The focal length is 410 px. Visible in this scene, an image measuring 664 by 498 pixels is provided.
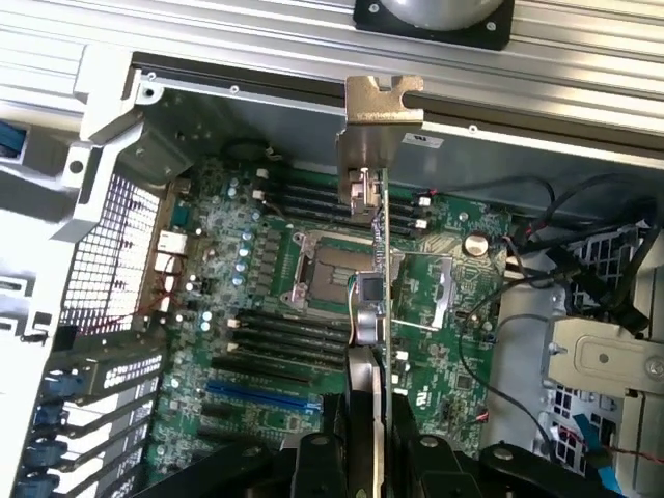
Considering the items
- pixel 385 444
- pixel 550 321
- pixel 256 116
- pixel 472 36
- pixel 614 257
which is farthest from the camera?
pixel 472 36

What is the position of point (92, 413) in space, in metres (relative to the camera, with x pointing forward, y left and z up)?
(0.268, 0.158, -0.106)

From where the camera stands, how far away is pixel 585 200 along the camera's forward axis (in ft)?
1.03

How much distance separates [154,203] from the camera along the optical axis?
33.8 cm

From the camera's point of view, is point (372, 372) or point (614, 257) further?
point (614, 257)

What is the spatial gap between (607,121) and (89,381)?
49.8 cm

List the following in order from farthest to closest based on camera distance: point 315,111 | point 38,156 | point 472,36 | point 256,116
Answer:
point 472,36
point 38,156
point 256,116
point 315,111

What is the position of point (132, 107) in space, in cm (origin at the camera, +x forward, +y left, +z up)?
(23.8, 11.7, 8.6)

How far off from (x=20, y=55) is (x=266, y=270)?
35.5 centimetres

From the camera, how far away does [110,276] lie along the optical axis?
29.1cm

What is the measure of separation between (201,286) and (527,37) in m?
0.41

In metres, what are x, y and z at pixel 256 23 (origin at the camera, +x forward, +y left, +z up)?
(0.425, 0.078, 0.242)

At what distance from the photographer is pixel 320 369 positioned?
1.187ft

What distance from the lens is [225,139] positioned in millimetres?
341

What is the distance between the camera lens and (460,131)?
0.23 meters

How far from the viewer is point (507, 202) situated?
14.38 inches

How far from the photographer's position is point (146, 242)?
1.106ft

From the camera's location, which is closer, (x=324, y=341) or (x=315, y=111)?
(x=315, y=111)

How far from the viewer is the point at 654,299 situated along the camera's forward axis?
28.6 centimetres

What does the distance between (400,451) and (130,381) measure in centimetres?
27.1

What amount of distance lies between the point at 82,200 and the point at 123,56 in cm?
8.9

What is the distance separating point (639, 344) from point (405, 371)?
0.17 metres

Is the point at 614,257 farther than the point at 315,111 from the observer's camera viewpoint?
Yes
